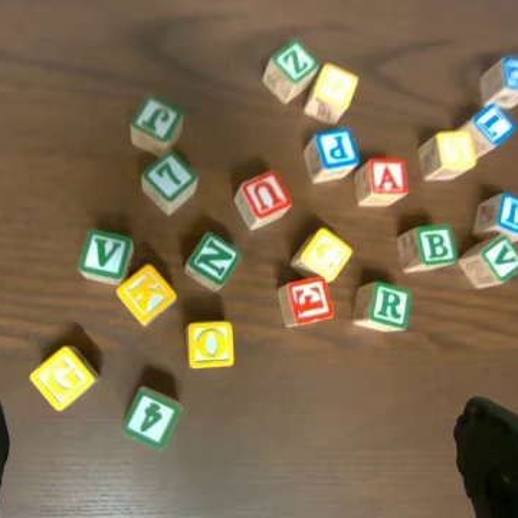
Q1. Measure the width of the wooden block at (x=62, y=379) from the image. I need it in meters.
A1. The true width of the wooden block at (x=62, y=379) is 0.033 m.

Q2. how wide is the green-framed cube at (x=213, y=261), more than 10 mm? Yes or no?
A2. yes

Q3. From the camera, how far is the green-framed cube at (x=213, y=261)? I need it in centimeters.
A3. Looking through the camera, the green-framed cube at (x=213, y=261) is about 32.7 cm away.

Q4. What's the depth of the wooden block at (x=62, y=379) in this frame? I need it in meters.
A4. The distance between the lens and the wooden block at (x=62, y=379) is 0.298 m.

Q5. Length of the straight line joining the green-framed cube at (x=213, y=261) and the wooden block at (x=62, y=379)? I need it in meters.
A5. The straight-line distance between the green-framed cube at (x=213, y=261) and the wooden block at (x=62, y=379) is 0.125 m.

